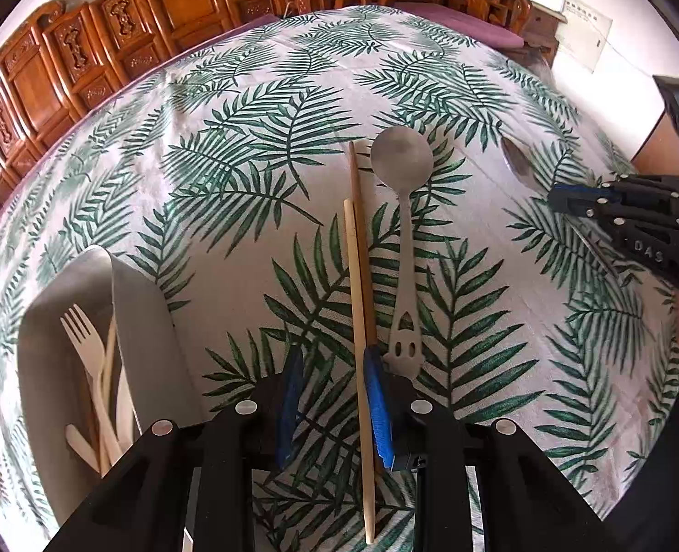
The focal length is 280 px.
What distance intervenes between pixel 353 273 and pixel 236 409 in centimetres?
9.7

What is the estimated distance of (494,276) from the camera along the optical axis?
0.488 feet

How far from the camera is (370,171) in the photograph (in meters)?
0.185

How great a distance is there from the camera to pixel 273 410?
75 millimetres

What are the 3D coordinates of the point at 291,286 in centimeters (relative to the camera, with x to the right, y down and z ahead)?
(-2.7, 0.6, 15.3)

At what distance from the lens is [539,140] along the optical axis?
201mm

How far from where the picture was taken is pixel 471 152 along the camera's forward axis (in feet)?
0.627

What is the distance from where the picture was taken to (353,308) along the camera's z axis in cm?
14.5

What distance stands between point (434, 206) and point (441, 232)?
0.020m

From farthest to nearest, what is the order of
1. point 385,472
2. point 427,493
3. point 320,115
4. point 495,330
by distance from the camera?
point 320,115
point 495,330
point 385,472
point 427,493

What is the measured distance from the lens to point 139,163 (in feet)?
0.715

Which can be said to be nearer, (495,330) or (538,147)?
(495,330)

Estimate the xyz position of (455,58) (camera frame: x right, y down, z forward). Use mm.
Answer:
(159, -298, 276)

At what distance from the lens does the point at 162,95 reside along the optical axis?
0.286m

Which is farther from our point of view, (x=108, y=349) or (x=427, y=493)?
(x=108, y=349)

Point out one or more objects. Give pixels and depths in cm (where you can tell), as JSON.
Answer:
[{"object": "leaf-printed tablecloth", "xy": [495, 339], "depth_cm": 13.4}, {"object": "cut-out handle", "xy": [402, 201], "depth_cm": 17.3}, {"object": "white open box", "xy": [146, 302], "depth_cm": 12.6}, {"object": "pale wooden fork", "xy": [84, 339]}]

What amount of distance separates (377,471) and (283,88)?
32.8cm

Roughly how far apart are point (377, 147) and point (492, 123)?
13.5cm
